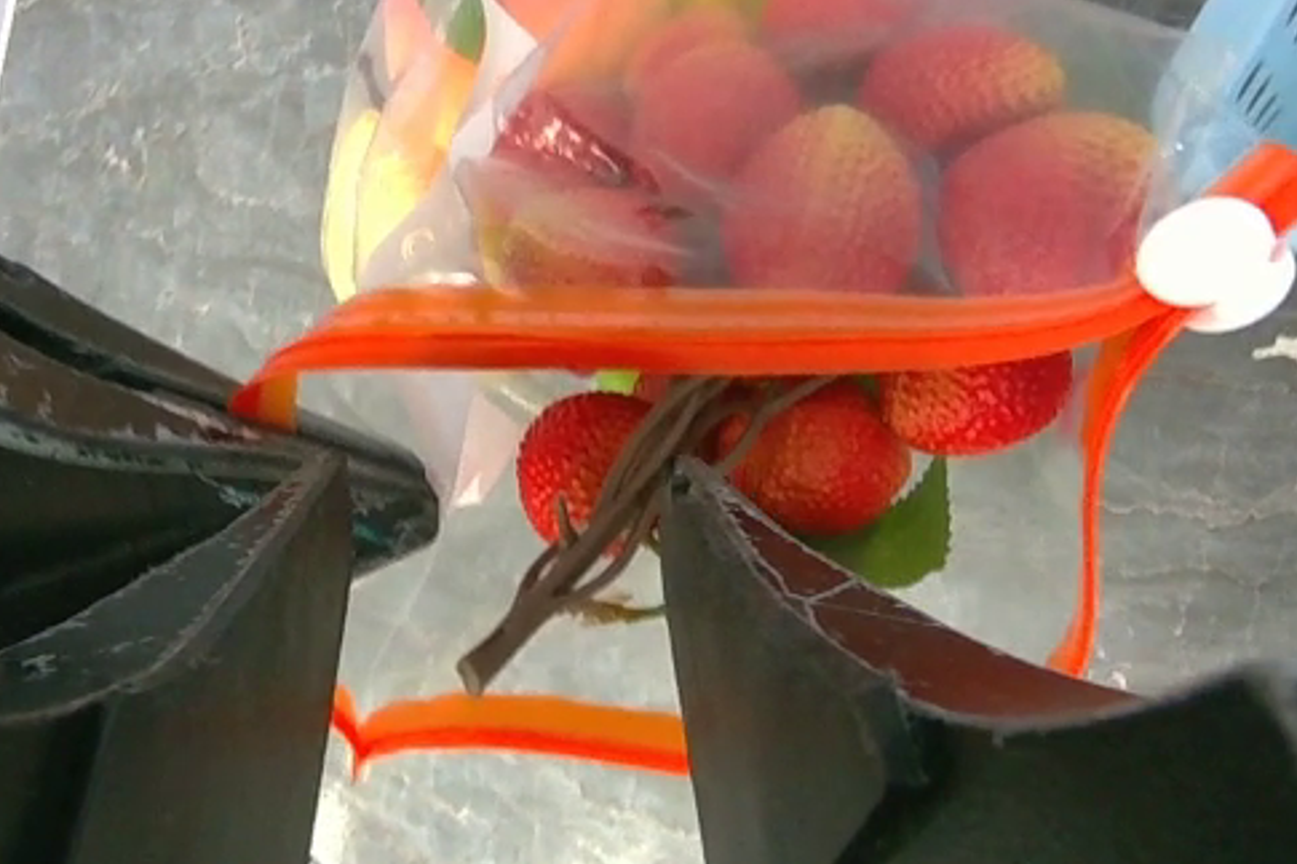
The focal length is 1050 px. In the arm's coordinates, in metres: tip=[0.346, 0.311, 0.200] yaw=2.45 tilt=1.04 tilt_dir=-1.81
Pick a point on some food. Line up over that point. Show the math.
Food: at (977, 407)
Spot straight below the gripper: (894, 409)
Offset right in the image ~ 0.048 m
Offset up in the image ~ 0.007 m
Image right, in the arm's axes = (cos(yaw), sin(yaw)) = (cos(2.45), sin(2.45)) = (-0.770, 0.638)
Image up, in the arm's axes = (-sin(yaw), cos(yaw)) = (-0.638, -0.770)
Move = offset right * image right + offset up * image up = 0.048 * (-0.770, 0.638) + 0.007 * (-0.638, -0.770) = (-0.041, 0.025) m
Target = tip + move = (0.346, 0.311) + (-0.041, 0.025) = (0.305, 0.336) m
Length of the move = sqrt((-0.041)**2 + 0.025**2) = 0.048 m
Lined up to begin with (within 0.02 m)? 0.048 >= 0.02, so no
